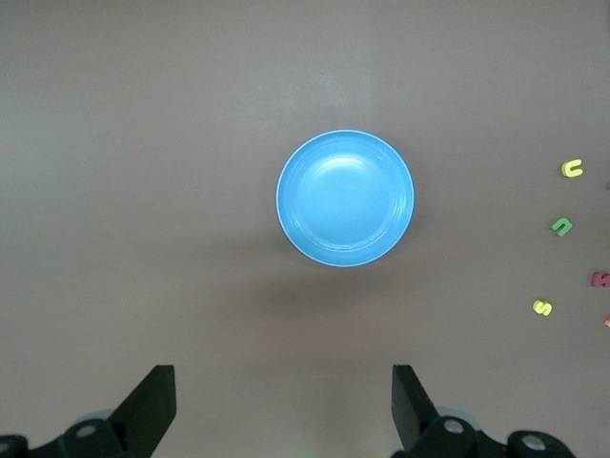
1. Range to the spot at pixel [481, 418]?
Approximately 0.627 meters
2. Of the spot at pixel [194, 373] and the spot at pixel [89, 122], which one is farther from the camera?
The spot at pixel [194, 373]
3. How far is the spot at pixel [579, 154] from where the picture was taken?
Approximately 0.535 meters
4. What is the distance between the camera and the spot at pixel [550, 197]?
Approximately 0.549 meters
5. Give me the range from the camera to the spot at pixel [260, 189].
Approximately 0.553 meters
6. Depth estimate for the spot at pixel [54, 85], please.
Approximately 0.527 meters
